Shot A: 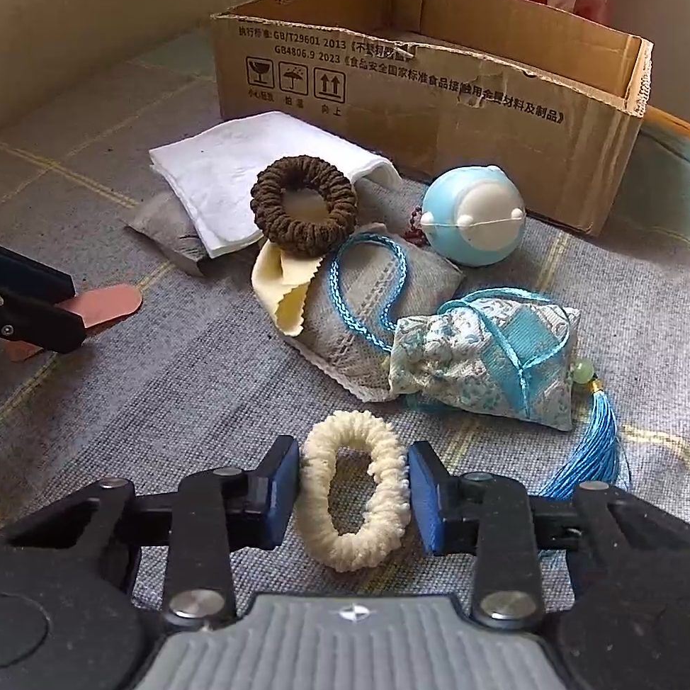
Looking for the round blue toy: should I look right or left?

right

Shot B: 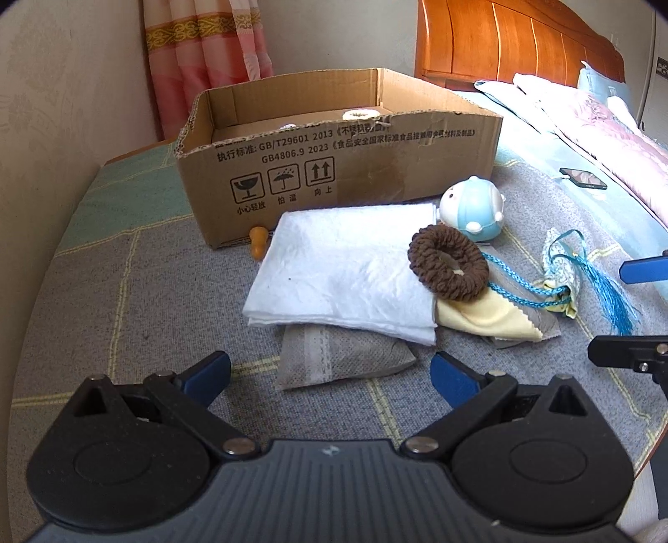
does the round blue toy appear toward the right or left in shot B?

right

